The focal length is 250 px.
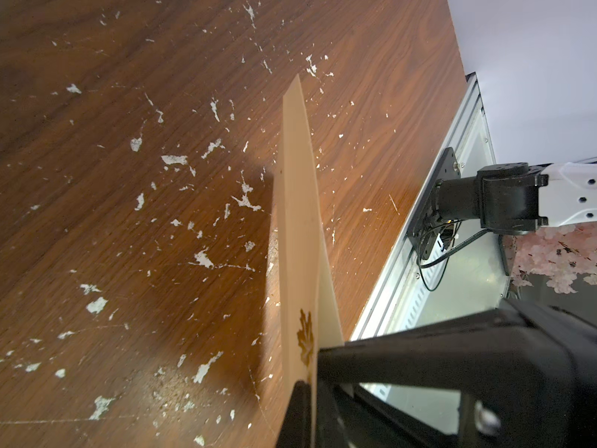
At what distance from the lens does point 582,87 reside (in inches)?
17.64

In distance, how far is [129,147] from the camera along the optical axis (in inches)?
6.52

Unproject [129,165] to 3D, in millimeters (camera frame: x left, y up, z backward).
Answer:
(107, 35, -165)

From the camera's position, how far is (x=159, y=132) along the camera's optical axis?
0.575 feet

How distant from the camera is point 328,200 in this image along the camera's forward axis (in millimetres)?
273

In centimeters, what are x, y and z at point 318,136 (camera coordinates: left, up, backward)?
(-2.1, 8.4, -26.3)

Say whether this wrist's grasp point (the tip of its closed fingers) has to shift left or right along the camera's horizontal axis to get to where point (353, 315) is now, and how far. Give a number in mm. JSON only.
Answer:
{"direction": "right", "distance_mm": 65}

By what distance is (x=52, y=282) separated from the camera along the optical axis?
0.144 metres

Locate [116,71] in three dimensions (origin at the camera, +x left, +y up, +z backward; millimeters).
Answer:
(112, 88, -163)

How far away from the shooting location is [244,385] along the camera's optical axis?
21.5 centimetres

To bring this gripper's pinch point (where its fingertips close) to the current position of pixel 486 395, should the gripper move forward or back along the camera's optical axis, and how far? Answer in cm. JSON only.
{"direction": "back", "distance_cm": 3.3}

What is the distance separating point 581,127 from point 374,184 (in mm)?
515

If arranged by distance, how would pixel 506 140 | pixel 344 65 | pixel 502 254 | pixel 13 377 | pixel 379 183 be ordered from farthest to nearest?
pixel 502 254
pixel 506 140
pixel 379 183
pixel 344 65
pixel 13 377

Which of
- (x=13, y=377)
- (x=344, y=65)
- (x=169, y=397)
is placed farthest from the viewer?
(x=344, y=65)

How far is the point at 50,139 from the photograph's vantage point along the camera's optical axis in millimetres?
145

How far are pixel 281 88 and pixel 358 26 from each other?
149mm

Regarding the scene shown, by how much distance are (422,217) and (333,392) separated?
362mm

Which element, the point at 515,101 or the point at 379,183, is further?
the point at 515,101

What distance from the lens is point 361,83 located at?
0.303 m

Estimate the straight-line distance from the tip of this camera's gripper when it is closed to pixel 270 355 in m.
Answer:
0.152

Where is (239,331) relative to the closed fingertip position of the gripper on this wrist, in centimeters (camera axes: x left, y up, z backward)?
(5.3, -3.1, -11.8)

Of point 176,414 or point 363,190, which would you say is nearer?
point 176,414

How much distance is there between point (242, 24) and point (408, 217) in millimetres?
308

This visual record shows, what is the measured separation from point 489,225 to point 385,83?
237mm

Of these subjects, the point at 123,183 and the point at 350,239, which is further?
the point at 350,239

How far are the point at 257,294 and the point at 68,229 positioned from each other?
132 millimetres

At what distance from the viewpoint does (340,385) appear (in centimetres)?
8.6
